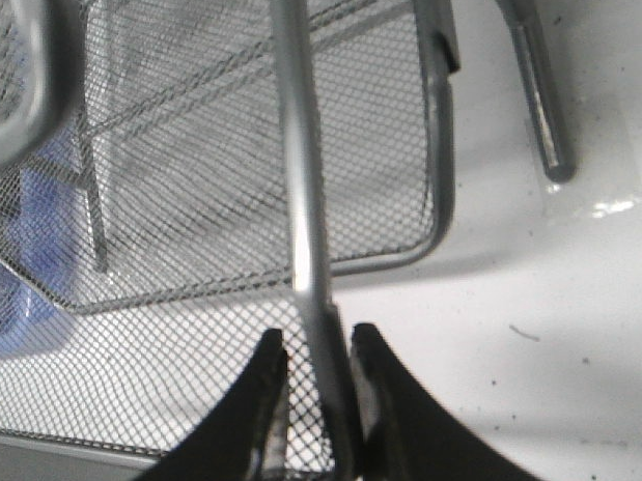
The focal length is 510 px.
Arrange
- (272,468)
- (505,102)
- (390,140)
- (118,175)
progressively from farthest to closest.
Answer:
(118,175) → (390,140) → (505,102) → (272,468)

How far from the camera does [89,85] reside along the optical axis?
320mm

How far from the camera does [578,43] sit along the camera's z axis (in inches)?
6.95

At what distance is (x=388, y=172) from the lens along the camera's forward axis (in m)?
0.22

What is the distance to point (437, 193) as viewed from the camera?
0.15 metres

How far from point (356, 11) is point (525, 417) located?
17.8cm

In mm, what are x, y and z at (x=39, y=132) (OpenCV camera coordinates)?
(-34, -13, 63)

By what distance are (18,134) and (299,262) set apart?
43 millimetres

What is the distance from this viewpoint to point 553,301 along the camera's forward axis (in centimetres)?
17.8

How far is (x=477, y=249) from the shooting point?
19.3 centimetres

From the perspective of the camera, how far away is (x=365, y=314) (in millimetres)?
219

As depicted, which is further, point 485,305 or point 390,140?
point 390,140

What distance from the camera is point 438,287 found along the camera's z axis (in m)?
0.20

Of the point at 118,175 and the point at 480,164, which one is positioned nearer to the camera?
the point at 480,164

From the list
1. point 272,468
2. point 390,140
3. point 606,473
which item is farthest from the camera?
point 390,140

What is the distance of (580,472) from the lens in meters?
0.17

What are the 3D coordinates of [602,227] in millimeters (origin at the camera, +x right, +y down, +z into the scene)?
(92, -4, 170)

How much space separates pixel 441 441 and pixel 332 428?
2.8cm

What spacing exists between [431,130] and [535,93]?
62 millimetres

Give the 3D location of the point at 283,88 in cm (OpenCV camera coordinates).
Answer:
(-0.6, -2.6, 8.6)

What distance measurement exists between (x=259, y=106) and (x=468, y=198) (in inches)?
4.71

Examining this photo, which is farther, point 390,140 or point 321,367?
point 390,140
